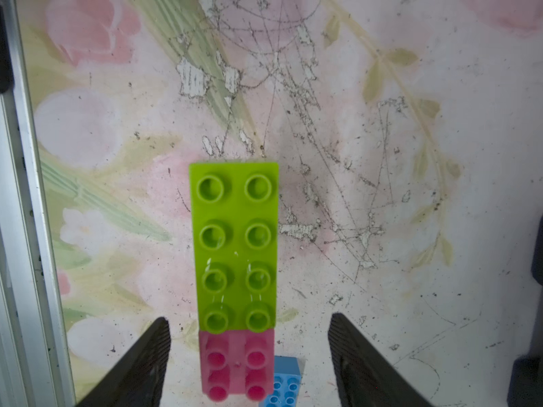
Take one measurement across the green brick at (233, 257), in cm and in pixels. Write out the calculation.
Real size ≈ 6.2 cm
Opposite edges: (233, 162), (233, 329)
Size in the image = 329 − 162 = 167 px
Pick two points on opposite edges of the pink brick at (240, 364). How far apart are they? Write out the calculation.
Real size ≈ 3.0 cm
Opposite edges: (200, 366), (273, 364)
Size in the image = √((273 − 200)² + (366 − 364)²) = 73 px
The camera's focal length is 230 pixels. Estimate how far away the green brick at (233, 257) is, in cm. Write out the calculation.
Distance = focal length × real size / size in the image = 230 × 6.2 / 167 = 8.5 cm
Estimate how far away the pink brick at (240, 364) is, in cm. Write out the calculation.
Distance = focal length × real size / size in the image = 230 × 3.0 / 73 = 9.5 cm
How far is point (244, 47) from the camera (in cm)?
17.5
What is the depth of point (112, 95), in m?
0.179
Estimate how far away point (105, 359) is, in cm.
23.4
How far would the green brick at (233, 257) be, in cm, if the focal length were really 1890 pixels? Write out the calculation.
Distance = focal length × real size / size in the image = 1890 × 6.2 / 167 = 70.2 cm
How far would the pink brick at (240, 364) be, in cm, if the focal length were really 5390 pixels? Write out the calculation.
Distance = focal length × real size / size in the image = 5390 × 3.0 / 73 = 221.5 cm
